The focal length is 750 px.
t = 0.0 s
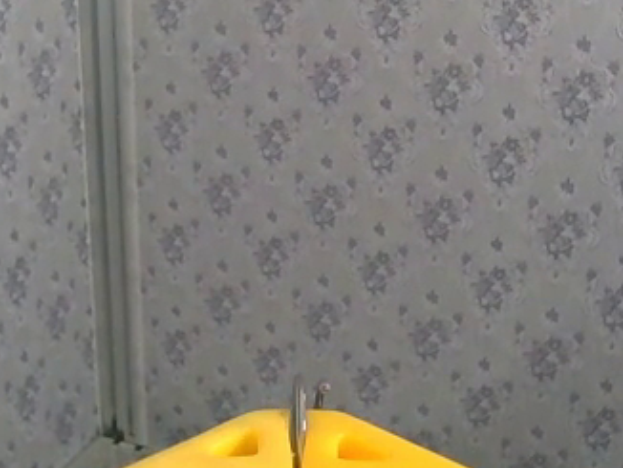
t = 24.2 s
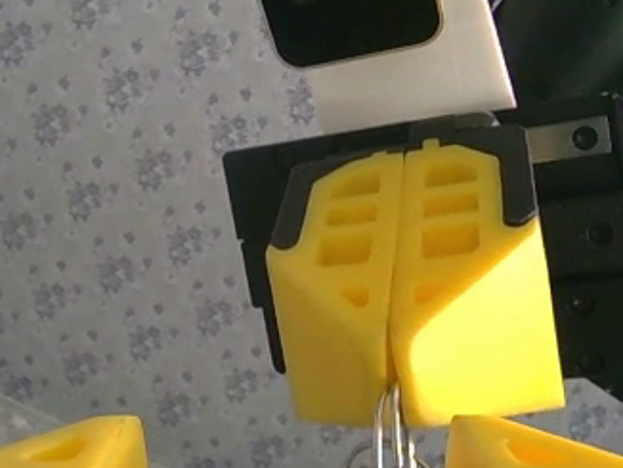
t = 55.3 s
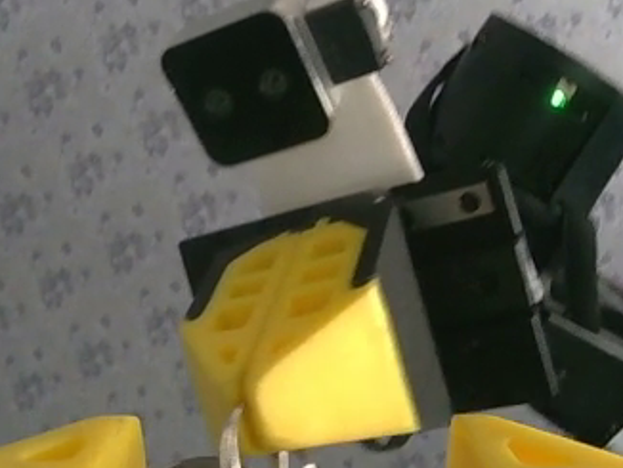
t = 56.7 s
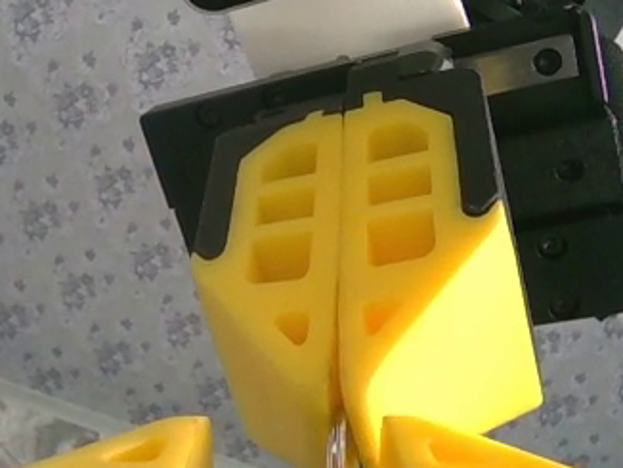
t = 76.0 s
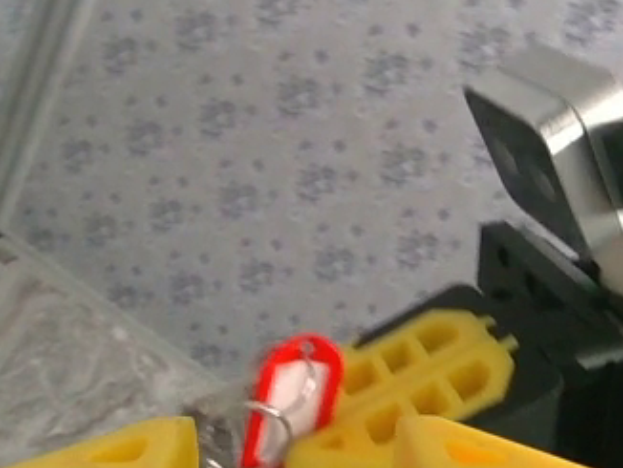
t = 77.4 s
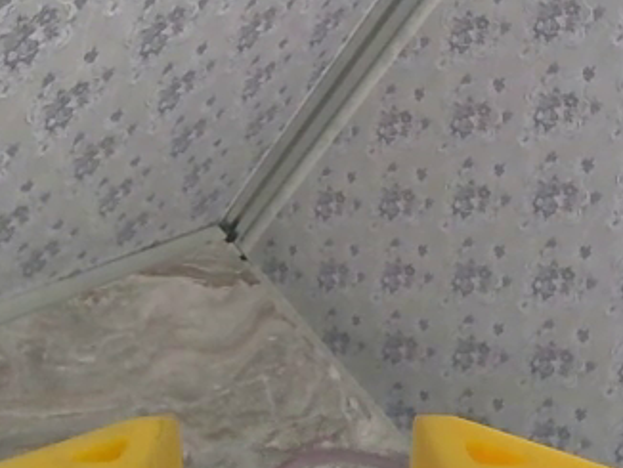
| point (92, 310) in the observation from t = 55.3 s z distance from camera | 77 cm |
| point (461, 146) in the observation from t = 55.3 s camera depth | 28 cm |
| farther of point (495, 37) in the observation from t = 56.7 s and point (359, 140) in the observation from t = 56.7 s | Point (495, 37) in the observation from t = 56.7 s |
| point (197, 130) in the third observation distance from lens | 22 cm |
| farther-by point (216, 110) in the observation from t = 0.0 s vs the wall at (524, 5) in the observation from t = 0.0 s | 12 cm |
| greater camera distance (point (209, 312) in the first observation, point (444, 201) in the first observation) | Point (209, 312) in the first observation |
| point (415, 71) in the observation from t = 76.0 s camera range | 65 cm |
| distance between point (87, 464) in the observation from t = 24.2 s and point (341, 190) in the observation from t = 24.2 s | 10 cm |
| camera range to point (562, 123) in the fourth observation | 16 cm |
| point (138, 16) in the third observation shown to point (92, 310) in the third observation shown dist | 30 cm |
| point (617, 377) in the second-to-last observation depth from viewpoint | 19 cm |
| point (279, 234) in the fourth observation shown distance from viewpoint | 12 cm |
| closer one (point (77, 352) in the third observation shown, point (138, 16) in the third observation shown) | Point (138, 16) in the third observation shown |
